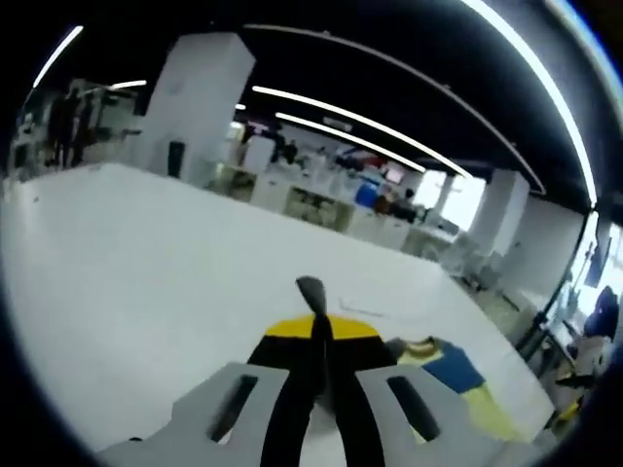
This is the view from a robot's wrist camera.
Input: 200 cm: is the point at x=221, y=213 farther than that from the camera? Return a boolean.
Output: false
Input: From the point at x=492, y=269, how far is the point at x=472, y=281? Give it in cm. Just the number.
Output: 47
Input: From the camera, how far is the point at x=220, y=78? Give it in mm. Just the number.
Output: 2017
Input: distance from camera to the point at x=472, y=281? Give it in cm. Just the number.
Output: 283
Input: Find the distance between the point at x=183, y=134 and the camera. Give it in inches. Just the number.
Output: 80
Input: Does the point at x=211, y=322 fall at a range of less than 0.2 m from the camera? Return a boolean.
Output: false
